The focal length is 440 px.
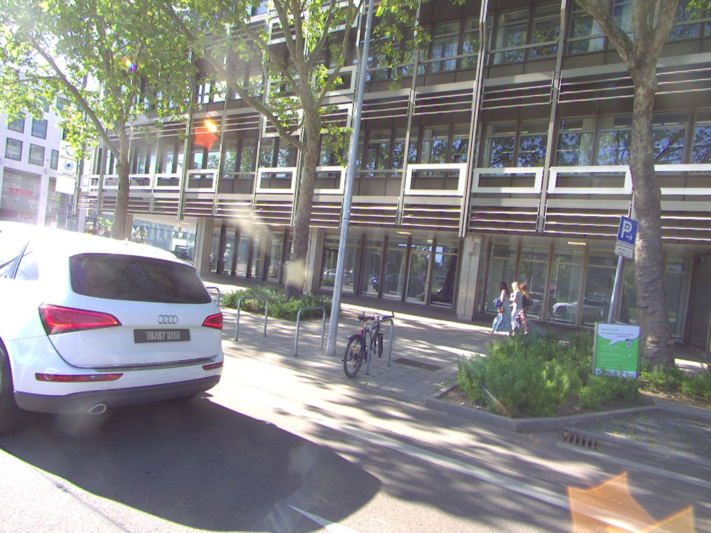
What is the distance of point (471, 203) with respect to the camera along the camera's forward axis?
15.4m

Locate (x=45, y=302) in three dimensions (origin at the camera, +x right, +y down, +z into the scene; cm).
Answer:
(-228, 25, 318)

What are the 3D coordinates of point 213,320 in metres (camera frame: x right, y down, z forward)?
(-1.33, 0.49, 4.09)

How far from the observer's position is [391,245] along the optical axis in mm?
25607

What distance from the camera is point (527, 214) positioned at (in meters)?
14.4

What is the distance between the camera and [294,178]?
19.3 m

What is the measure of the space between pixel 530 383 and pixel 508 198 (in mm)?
10380

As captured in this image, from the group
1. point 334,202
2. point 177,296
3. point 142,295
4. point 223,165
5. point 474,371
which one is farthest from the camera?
point 223,165

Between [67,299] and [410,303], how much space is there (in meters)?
18.3

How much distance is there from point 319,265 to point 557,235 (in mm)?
10291

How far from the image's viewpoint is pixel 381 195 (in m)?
18.4

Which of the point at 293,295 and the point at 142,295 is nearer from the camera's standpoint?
the point at 142,295

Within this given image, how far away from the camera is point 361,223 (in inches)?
688

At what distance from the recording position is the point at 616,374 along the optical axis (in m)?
7.14

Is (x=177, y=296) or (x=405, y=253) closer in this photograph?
(x=177, y=296)

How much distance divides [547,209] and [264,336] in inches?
397

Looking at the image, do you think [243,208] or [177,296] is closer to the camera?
[177,296]

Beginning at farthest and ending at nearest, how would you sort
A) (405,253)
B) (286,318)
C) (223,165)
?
(223,165)
(405,253)
(286,318)

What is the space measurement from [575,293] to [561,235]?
12.8 ft

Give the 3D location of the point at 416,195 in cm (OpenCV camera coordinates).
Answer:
(228, -254, 1644)

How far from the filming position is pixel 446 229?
16.9 metres

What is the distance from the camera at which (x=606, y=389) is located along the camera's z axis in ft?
22.8

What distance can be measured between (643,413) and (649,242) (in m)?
3.63
